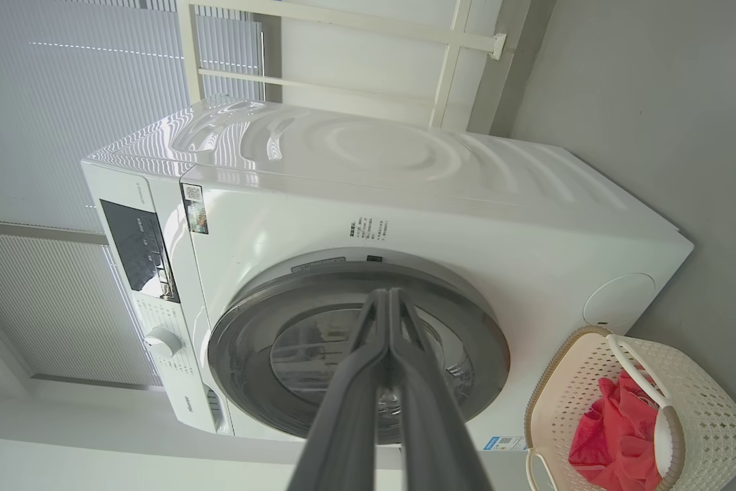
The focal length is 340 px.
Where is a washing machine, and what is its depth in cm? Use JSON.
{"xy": [279, 206], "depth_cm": 42.0}
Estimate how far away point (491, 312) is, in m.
0.445
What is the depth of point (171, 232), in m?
0.445
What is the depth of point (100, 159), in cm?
40.9
